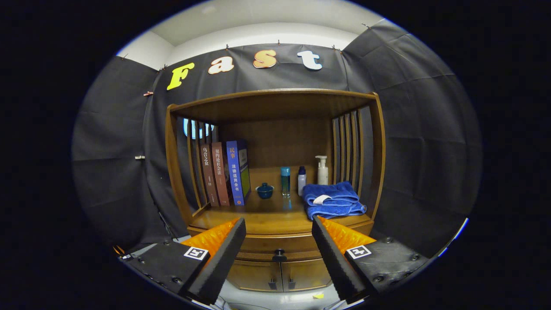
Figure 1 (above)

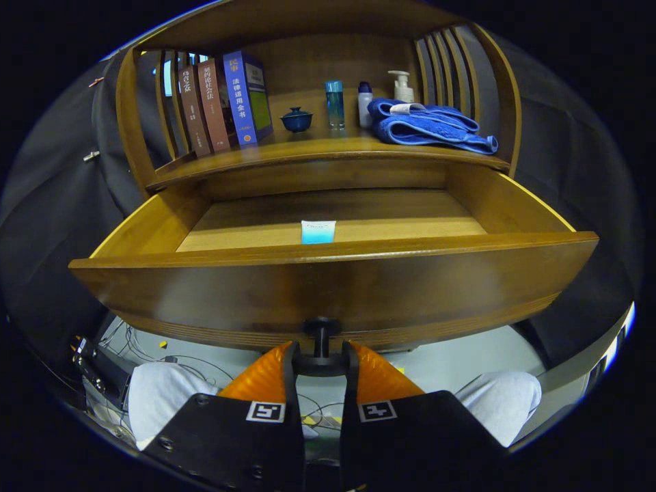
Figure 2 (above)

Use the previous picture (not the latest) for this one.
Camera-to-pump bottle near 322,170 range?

About 59.4 centimetres from the camera.

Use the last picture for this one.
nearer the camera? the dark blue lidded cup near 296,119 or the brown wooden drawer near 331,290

The brown wooden drawer is closest.

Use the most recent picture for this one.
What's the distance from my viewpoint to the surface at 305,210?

Depth: 37.7 centimetres.

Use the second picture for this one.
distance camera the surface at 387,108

29.3 centimetres, roughly.

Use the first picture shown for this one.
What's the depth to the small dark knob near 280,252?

It's 27.8 centimetres away.

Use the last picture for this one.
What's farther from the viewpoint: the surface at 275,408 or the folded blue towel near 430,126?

The folded blue towel near 430,126, by depth.

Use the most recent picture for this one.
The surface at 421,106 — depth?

Looks like 28.4 centimetres.

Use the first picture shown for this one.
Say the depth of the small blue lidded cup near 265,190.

The camera is 55.7 centimetres from the small blue lidded cup near 265,190.

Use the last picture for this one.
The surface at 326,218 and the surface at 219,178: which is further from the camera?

I think the surface at 219,178.

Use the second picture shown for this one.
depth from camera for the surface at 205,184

41.2 centimetres.

